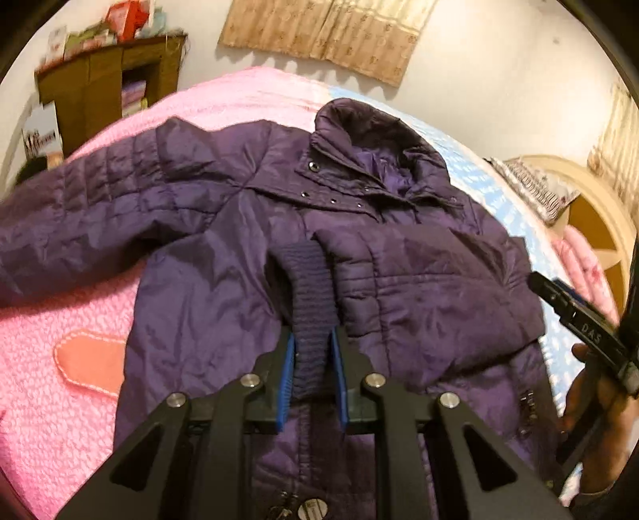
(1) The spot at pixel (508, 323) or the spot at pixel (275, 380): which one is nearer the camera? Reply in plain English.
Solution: Between the spot at pixel (275, 380) and the spot at pixel (508, 323), the nearer to the camera turns out to be the spot at pixel (275, 380).
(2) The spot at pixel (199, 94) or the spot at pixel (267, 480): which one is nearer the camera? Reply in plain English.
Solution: Between the spot at pixel (267, 480) and the spot at pixel (199, 94), the nearer to the camera turns out to be the spot at pixel (267, 480).
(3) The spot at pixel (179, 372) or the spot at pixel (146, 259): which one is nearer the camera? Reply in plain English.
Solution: Between the spot at pixel (146, 259) and the spot at pixel (179, 372), the nearer to the camera turns out to be the spot at pixel (179, 372).
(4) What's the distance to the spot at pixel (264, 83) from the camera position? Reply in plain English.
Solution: The camera sees the spot at pixel (264, 83) at a depth of 56.1cm.
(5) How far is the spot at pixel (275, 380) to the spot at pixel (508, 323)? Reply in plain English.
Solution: Measured in 3D, the distance from the spot at pixel (275, 380) to the spot at pixel (508, 323) is 17.5cm.
